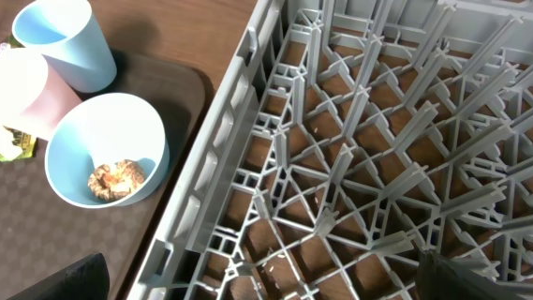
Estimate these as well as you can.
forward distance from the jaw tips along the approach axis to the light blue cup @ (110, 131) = 24.4 cm
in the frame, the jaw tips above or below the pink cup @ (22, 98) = below
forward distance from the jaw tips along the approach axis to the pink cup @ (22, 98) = 21.2 cm
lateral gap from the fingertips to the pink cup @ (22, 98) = left by 23.0 cm
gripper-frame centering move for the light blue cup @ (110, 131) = left by 17.0 cm / down by 3.1 cm
